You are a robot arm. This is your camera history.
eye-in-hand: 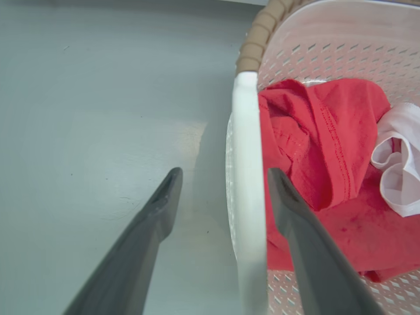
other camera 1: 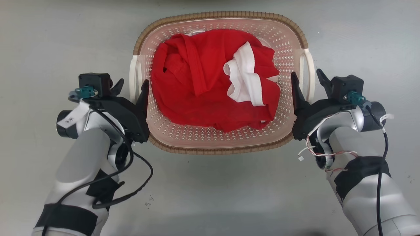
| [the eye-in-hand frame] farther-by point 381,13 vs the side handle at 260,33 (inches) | 1.3 |
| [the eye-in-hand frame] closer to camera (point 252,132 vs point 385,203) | point 252,132 |
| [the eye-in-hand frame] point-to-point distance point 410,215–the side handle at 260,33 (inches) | 8.1 |
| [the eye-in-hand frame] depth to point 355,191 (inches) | 6.5 |
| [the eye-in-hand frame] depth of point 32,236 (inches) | 8.0 |
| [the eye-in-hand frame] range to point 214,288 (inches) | 8.8 |
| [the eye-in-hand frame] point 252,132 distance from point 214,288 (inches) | 8.6 |
